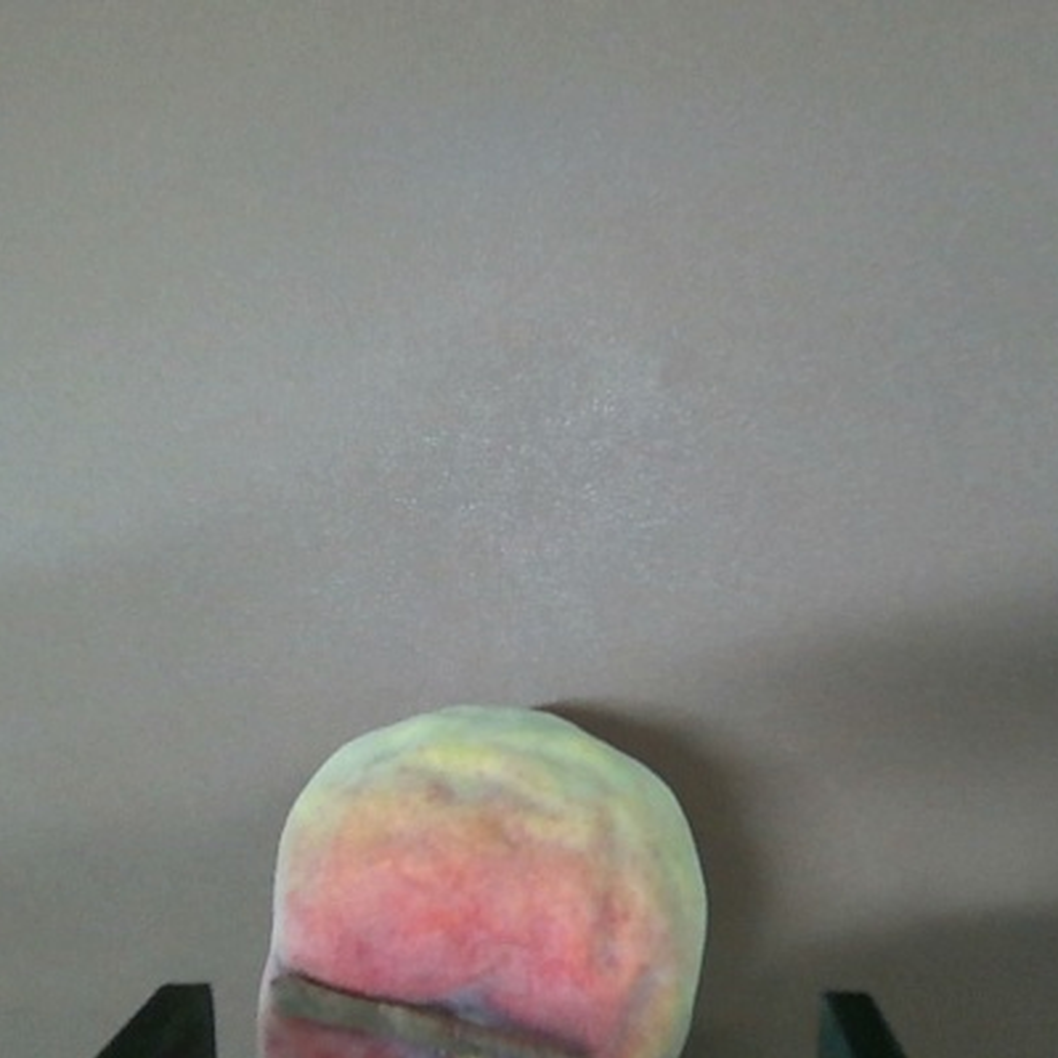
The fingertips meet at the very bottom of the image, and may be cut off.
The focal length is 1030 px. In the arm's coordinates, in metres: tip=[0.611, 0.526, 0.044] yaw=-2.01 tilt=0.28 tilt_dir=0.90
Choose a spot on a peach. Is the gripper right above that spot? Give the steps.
Peach: pixel (489, 947)
Spot straight below the gripper: (525, 1014)
Offset right in the image ≈ 0.002 m
Offset up in the image ≈ 0.017 m
Image right, in the arm's axes = (cos(yaw), sin(yaw)) = (cos(-2.01), sin(-2.01)) = (-0.425, -0.905)
Image up, in the arm's axes = (-sin(yaw), cos(yaw)) = (0.905, -0.425)
Move = offset right × image right + offset up × image up = 0.002 × (-0.425, -0.905) + 0.017 × (0.905, -0.425) = (0.015, -0.009) m
Goal = tip + move = (0.611, 0.526) + (0.015, -0.009) = (0.626, 0.517) m
Length of the move = √(0.015² + (-0.009)²) = 0.017 m
Lined up (within 0.02 m)? 0.017 < 0.02, so yes
